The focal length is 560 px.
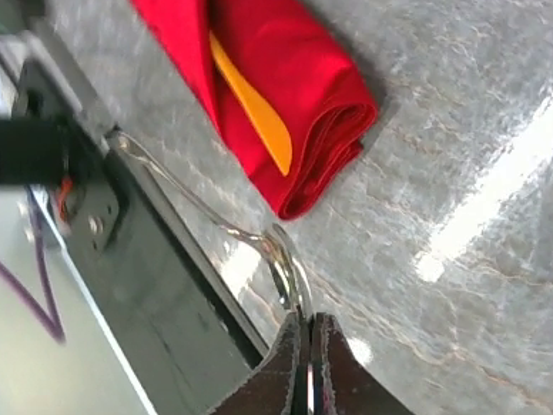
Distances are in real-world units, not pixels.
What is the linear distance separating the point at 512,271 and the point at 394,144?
8.2 cm

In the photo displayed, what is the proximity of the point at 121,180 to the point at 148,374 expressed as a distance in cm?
15.2

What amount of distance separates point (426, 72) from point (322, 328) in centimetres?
16.6

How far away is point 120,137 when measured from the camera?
0.445 meters

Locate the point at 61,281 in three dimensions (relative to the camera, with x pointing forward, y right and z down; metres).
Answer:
(0.531, -0.199, 0.070)

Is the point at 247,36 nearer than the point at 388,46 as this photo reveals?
No

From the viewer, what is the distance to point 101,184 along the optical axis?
451mm

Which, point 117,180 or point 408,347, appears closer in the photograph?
point 408,347

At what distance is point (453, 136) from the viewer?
0.247 metres

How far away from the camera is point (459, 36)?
0.798 ft

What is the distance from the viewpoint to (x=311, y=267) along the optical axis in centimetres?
31.2

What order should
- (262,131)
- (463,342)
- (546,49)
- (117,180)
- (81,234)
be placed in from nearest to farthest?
(546,49), (463,342), (262,131), (117,180), (81,234)

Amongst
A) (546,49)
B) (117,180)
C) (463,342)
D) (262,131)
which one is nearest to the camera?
(546,49)

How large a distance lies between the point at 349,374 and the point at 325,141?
188mm

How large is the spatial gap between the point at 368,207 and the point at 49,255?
37.3cm

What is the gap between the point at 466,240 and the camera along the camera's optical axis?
24.5 cm

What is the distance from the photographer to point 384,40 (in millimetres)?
271

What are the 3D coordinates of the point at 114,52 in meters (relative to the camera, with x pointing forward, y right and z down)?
(0.443, -0.122, -0.117)

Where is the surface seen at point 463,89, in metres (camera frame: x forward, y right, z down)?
(0.243, 0.082, -0.052)

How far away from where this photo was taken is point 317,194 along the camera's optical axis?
0.980ft

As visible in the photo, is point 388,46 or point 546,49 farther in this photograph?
point 388,46

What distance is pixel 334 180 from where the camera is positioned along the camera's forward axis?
0.974ft

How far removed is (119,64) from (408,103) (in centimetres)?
25.8
